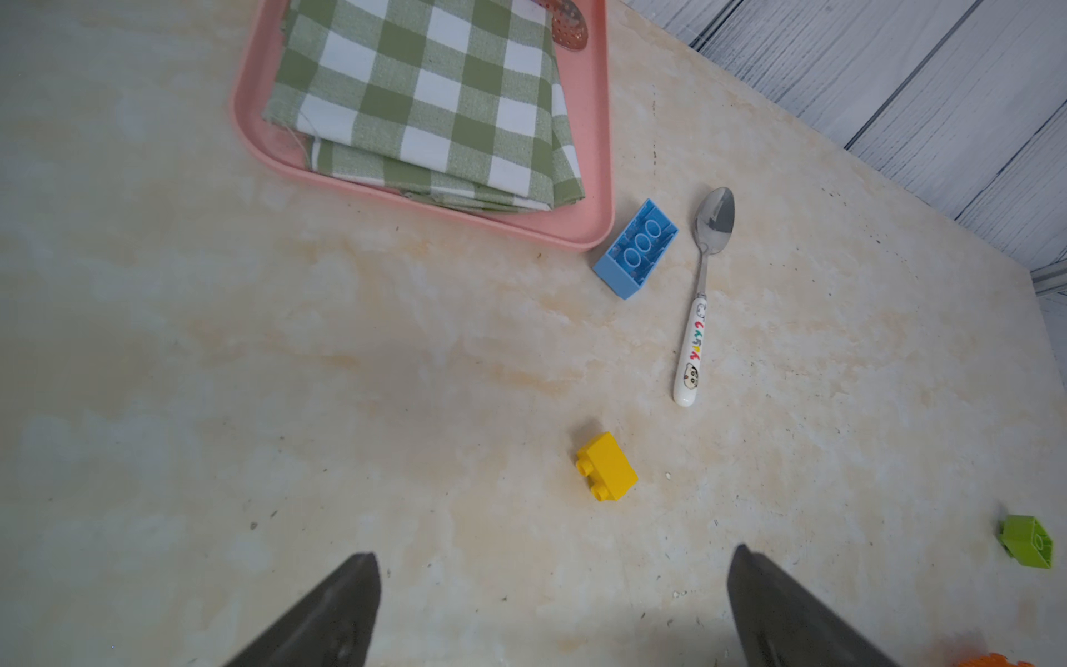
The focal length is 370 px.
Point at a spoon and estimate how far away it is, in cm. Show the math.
Pixel: (713, 225)
Edge pixels: (687, 406), (718, 188)
Apparent span = sqrt((718 - 687)^2 + (406 - 188)^2) = 220 px
Actual span: about 17.6 cm
Depth = focal length * actual span / apparent span = 370 * 17.6 / 220 = 29.6 cm
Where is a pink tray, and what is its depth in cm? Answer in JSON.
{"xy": [572, 228], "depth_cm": 26.1}
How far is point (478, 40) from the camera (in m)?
0.246
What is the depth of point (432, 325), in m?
0.209
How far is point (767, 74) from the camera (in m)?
0.419
